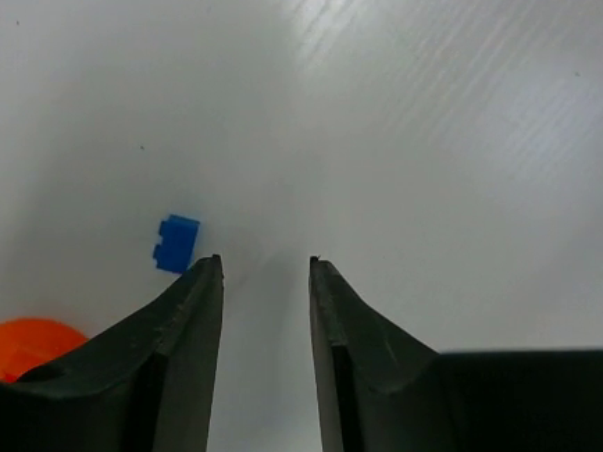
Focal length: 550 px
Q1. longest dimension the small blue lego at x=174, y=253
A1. Approximately 1.7cm.

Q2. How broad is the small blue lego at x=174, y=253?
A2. Approximately 1.0cm.

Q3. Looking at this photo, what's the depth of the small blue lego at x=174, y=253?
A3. Approximately 16.6cm.

